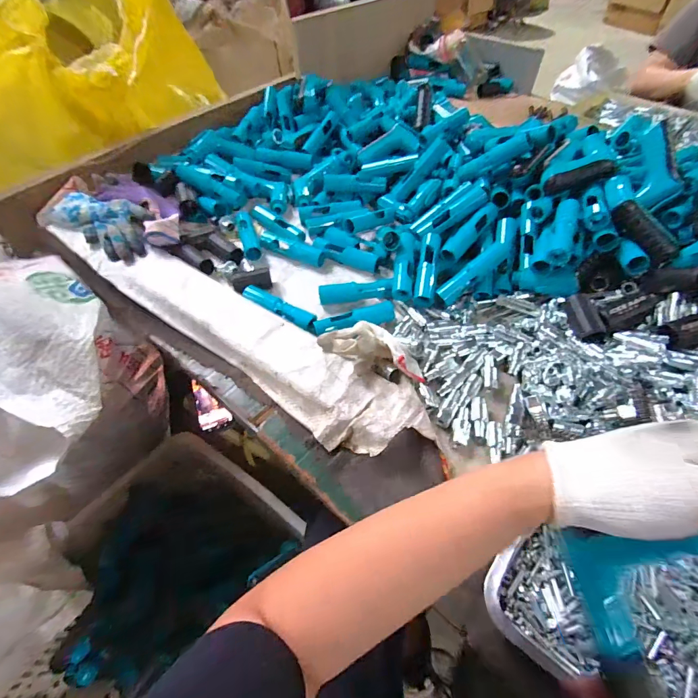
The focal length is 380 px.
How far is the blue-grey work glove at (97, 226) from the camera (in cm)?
63.6
